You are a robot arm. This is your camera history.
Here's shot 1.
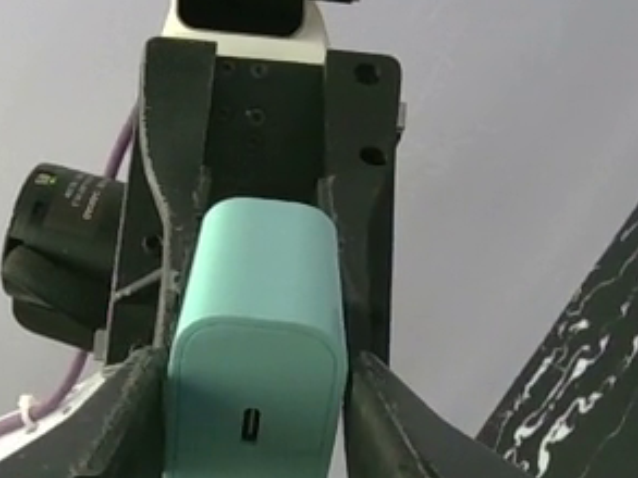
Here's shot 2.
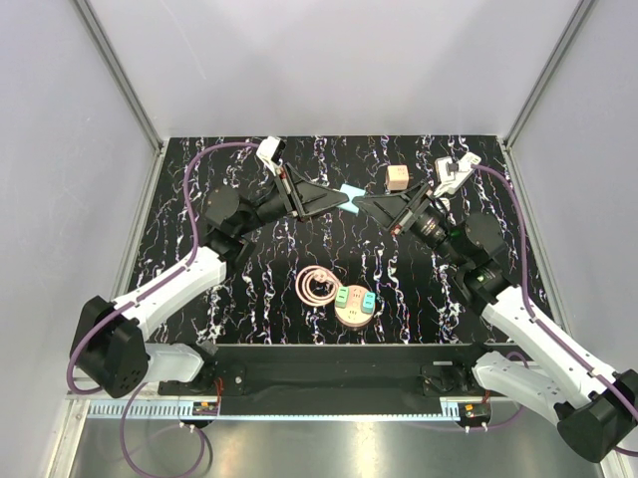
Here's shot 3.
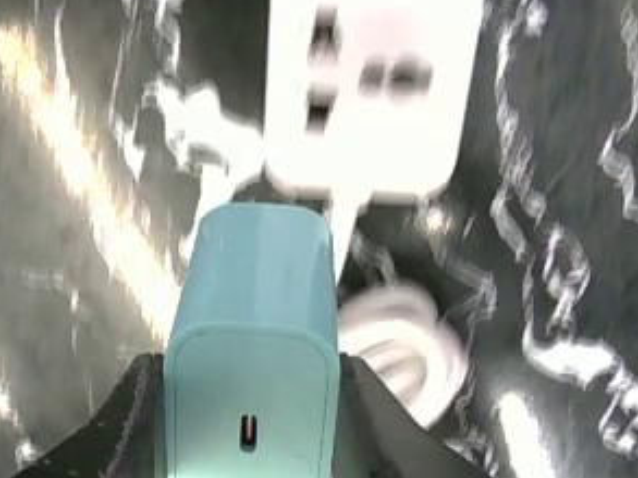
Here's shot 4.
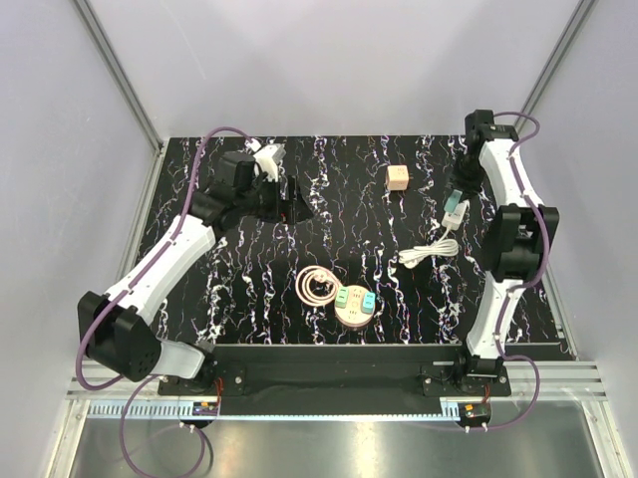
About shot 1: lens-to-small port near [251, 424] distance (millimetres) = 136
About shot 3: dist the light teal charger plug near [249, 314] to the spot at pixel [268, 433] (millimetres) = 20
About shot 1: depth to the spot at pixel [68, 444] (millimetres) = 99
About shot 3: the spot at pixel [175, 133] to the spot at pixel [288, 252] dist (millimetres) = 114
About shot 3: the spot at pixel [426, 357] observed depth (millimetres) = 273
